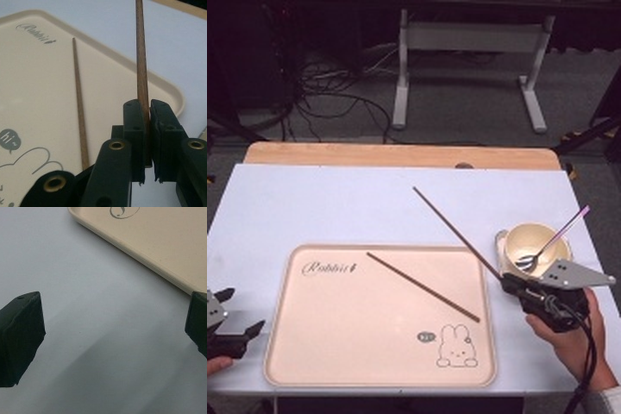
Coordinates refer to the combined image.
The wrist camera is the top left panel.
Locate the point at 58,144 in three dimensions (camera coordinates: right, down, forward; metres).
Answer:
(-0.045, 0.043, 0.204)

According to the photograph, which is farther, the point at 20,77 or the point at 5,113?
the point at 20,77

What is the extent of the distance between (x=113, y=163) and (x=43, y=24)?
38.3cm

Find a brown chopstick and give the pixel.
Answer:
(141, 56)

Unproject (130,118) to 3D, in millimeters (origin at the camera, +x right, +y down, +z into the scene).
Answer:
(12, 7, 83)

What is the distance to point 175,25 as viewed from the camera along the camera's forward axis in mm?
360

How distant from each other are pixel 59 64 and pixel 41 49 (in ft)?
0.181

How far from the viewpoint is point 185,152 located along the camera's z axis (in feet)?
0.205

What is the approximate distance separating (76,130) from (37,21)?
0.934 feet

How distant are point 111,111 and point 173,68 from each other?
0.412ft

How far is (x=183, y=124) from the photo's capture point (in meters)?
0.207

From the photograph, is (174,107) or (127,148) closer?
(127,148)

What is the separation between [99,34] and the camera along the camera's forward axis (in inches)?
13.86

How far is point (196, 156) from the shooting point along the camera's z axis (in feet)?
0.195

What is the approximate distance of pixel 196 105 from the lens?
0.734 feet

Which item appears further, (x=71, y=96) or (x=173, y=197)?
(x=71, y=96)

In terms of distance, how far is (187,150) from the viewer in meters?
0.063

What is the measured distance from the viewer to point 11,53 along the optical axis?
1.058ft
